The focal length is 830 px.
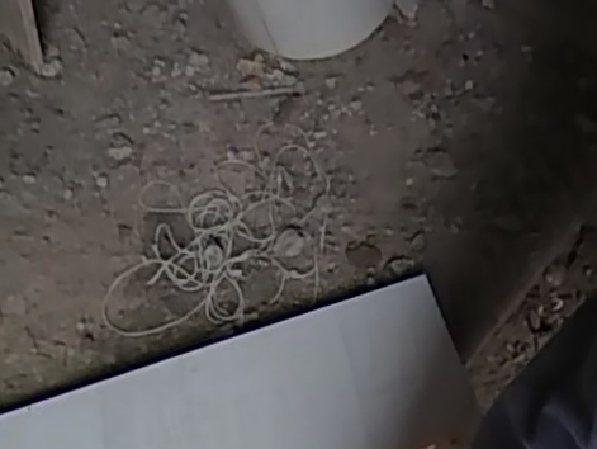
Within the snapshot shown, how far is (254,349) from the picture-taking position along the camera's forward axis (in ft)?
1.717

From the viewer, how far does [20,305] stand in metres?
0.579

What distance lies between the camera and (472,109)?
1.935 feet

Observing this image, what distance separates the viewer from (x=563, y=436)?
31.5 cm

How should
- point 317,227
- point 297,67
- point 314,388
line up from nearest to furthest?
point 314,388 → point 317,227 → point 297,67

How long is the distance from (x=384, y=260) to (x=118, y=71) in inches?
10.65

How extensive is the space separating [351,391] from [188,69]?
0.288m

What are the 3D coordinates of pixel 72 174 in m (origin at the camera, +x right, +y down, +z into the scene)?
(-0.164, -0.037, 0.618)

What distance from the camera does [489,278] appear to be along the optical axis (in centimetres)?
54.0

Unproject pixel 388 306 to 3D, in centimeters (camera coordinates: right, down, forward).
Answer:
(5.7, 5.1, 52.8)

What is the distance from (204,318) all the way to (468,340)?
0.563ft

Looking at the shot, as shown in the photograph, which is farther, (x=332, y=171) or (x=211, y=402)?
(x=332, y=171)

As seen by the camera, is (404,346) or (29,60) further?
(29,60)

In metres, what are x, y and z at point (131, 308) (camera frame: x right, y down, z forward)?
(-0.109, 0.055, 0.563)

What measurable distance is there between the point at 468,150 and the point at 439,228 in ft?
0.213

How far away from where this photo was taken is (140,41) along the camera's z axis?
26.80 inches

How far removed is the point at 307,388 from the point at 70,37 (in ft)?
1.181

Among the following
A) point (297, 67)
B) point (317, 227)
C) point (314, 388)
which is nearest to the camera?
point (314, 388)

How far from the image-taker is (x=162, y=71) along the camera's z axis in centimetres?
65.0

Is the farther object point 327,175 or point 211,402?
point 327,175

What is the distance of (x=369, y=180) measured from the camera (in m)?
0.584

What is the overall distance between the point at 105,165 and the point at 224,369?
0.620 feet

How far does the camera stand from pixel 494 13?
0.610 meters
